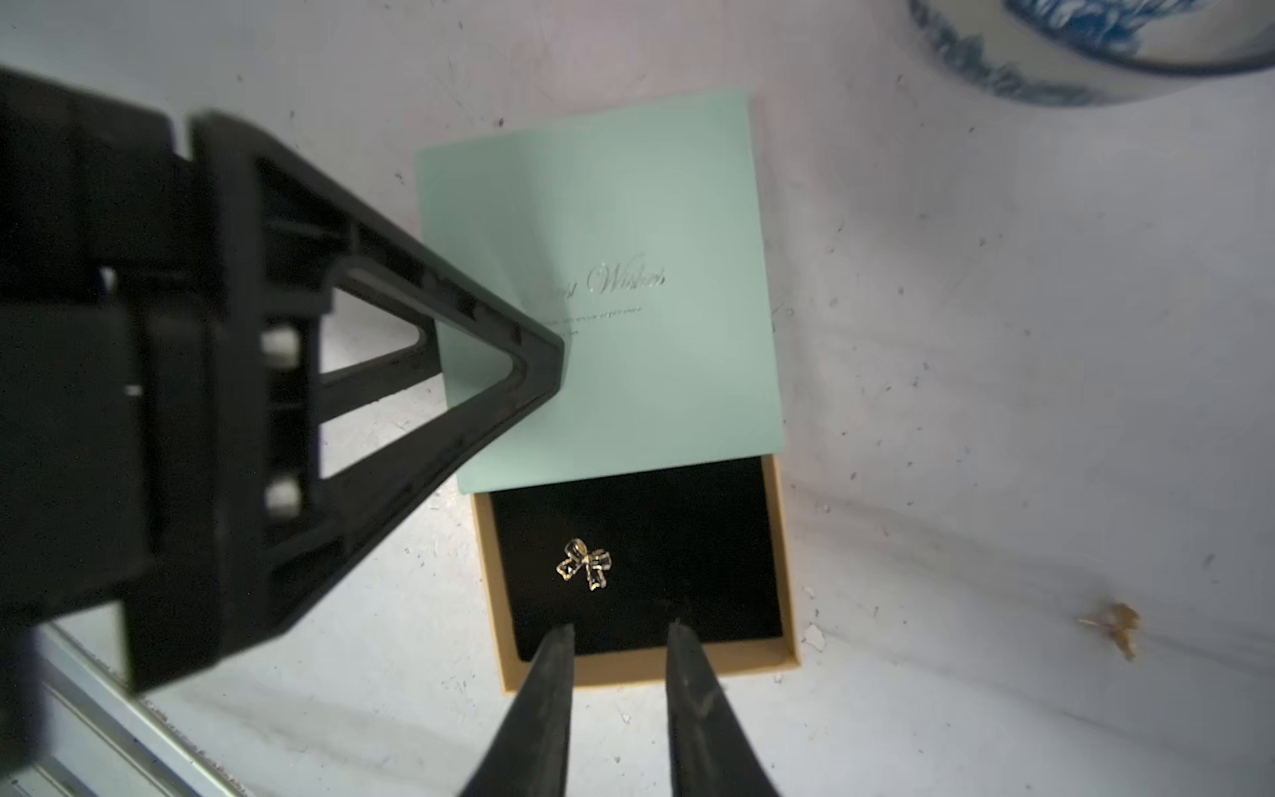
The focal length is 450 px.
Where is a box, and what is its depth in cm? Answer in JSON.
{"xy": [688, 527], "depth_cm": 15.3}
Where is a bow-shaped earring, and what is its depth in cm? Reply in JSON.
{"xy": [595, 560], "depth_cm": 15.5}
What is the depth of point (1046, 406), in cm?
15.0
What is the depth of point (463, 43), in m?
0.16
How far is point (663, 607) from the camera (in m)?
0.15
